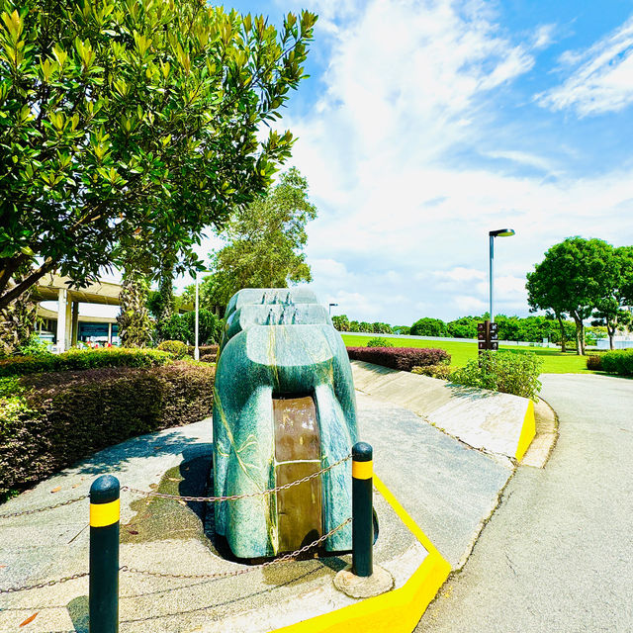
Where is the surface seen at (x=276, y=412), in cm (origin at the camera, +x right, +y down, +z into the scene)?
(-38, 92, 388)

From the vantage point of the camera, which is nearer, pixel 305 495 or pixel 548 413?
pixel 305 495

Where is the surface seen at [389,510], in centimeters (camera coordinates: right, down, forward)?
(78, 207, 435)

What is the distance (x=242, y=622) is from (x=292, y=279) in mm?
21992

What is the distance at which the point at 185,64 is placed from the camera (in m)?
4.14

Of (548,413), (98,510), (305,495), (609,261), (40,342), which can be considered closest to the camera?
(98,510)

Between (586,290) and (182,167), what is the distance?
30.9 metres

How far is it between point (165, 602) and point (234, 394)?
1673 mm

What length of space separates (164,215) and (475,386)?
802cm

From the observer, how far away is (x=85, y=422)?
19.5 ft

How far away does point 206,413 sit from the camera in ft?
29.4

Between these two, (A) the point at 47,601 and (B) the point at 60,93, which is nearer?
(A) the point at 47,601

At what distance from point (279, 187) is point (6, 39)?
2059 cm

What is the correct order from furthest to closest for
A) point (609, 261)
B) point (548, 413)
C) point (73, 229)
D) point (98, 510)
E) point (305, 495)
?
point (609, 261), point (548, 413), point (73, 229), point (305, 495), point (98, 510)

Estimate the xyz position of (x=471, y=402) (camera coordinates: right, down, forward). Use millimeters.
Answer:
(3354, 1854, 8844)

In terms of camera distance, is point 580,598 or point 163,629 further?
point 580,598

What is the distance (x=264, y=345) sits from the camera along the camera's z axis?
13.1 feet

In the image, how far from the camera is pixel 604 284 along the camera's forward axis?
27.7 meters

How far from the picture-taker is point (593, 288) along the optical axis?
27.8m

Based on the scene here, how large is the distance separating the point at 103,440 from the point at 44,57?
5.18 metres

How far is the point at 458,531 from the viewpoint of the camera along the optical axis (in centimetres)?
425

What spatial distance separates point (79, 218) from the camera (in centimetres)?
489

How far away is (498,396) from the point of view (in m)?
8.63
